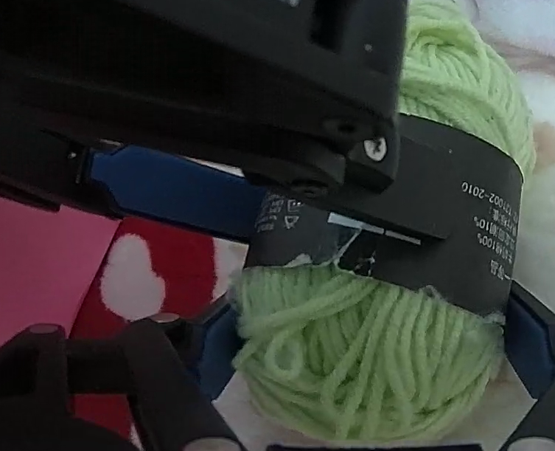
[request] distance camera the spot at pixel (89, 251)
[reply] I'd estimate 218 millimetres.
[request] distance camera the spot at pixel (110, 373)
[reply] I'd estimate 85 millimetres.
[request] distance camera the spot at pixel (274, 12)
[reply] I'd estimate 47 millimetres.
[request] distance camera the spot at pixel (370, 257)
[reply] I'd estimate 113 millimetres.
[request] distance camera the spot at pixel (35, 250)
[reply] I'd estimate 212 millimetres.
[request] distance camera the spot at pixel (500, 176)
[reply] I'd estimate 111 millimetres.
